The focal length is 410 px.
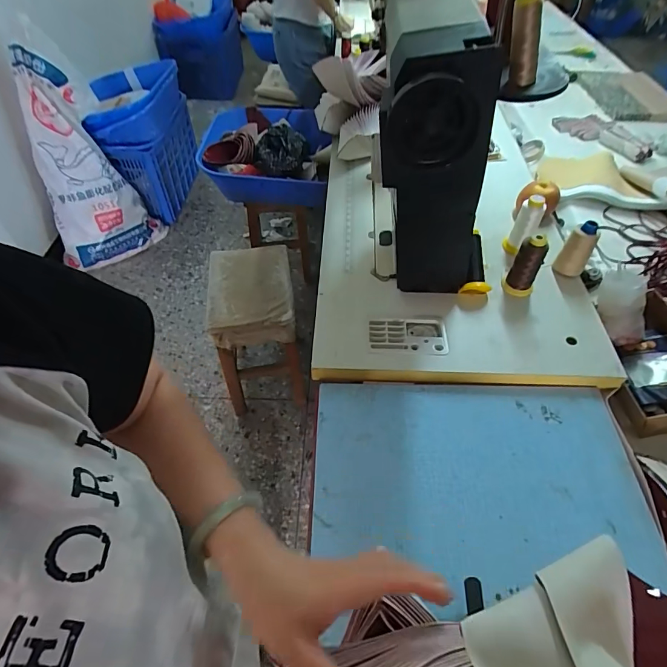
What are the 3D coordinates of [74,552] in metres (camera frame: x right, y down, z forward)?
(-0.122, 0.103, 0.194)

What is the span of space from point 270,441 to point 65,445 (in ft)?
4.33

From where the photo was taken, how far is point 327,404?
0.70 meters

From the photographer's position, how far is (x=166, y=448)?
0.37 m

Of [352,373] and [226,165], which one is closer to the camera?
[352,373]

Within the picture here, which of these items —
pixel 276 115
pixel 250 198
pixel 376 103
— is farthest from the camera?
pixel 276 115

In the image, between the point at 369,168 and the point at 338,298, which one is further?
the point at 369,168

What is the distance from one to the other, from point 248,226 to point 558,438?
186.3 cm

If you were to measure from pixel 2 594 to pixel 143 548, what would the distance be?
0.196ft

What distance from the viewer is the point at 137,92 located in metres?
2.11

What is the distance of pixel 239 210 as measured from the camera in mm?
2255

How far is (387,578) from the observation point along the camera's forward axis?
292 millimetres

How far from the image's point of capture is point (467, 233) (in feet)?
2.35

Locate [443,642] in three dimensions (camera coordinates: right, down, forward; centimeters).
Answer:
(7.6, 21.3, 28.3)

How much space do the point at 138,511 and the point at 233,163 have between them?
142.6 cm

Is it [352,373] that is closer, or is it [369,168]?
[352,373]

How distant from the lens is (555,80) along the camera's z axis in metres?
0.60

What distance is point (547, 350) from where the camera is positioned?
0.74 metres

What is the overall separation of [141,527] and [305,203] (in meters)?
1.30

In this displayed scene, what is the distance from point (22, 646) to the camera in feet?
0.57

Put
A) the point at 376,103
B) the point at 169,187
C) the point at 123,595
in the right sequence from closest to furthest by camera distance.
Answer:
the point at 123,595 → the point at 376,103 → the point at 169,187

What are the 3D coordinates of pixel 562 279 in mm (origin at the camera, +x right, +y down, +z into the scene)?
(487, -114, 873)

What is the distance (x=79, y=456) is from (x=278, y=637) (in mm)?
188
